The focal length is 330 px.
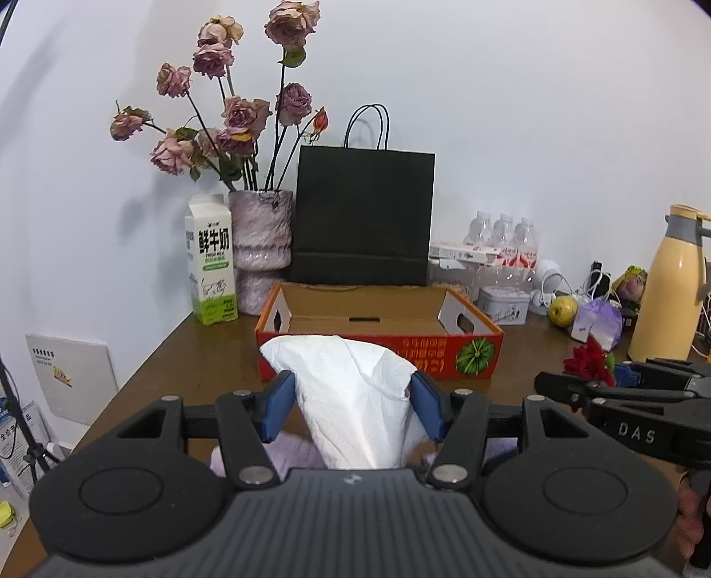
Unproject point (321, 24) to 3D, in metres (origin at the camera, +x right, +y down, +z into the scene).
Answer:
(-0.072, -0.607, 0.551)

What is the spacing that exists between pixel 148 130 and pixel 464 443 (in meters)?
0.832

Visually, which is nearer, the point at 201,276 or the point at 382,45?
the point at 201,276

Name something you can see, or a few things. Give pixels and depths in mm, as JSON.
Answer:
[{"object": "white tissue wad", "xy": [356, 391], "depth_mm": 136}]

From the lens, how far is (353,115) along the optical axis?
23.84 inches

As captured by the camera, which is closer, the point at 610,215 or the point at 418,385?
the point at 418,385

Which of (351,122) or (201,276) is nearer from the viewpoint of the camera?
(201,276)

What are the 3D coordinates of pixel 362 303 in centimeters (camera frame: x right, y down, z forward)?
(1.6, 1.3, 61.6)

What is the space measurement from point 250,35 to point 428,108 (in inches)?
17.26

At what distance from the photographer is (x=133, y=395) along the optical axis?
0.334m

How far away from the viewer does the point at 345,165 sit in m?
0.562

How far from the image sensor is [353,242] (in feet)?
1.962

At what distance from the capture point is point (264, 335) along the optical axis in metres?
0.383

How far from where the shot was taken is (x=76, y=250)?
2.114ft

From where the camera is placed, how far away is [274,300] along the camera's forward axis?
1.687 feet

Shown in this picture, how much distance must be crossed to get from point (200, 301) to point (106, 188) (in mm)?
437

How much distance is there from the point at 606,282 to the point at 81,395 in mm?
1609

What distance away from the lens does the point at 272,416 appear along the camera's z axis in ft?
0.334
